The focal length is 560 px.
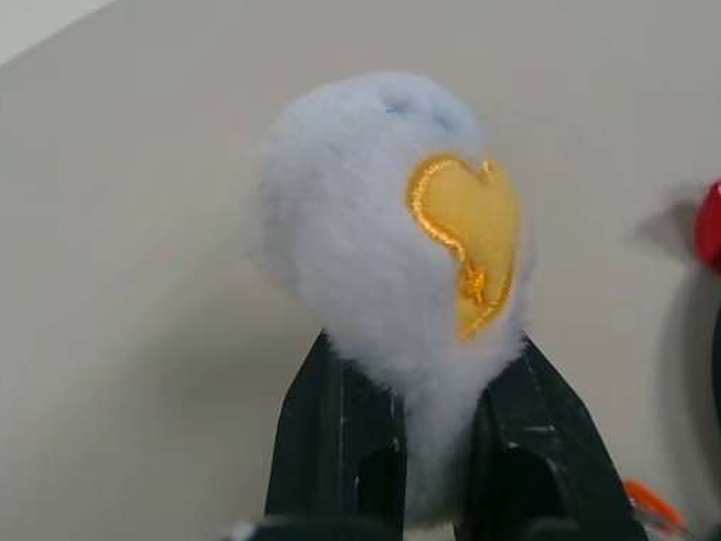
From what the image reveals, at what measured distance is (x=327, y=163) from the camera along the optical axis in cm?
7.0

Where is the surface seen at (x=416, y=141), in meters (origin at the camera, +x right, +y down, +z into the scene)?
(0.007, -0.017, 0.072)

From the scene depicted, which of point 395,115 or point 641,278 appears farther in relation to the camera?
point 641,278

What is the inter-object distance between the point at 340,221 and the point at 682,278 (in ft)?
0.460

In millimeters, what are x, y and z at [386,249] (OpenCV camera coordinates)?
(3, -2, 64)

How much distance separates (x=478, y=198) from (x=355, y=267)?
0.019 metres

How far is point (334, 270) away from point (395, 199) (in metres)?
0.011

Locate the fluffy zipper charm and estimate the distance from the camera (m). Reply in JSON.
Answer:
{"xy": [383, 242], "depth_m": 0.064}

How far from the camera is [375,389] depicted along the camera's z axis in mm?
65

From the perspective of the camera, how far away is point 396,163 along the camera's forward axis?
69 mm

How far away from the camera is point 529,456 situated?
61mm

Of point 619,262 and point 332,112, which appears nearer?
point 332,112

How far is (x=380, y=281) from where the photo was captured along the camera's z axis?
64 mm

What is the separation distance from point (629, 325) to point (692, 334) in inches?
0.66

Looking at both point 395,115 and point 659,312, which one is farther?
point 659,312

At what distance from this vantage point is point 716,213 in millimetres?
165

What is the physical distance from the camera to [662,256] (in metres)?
0.170

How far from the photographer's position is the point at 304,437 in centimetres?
6.1
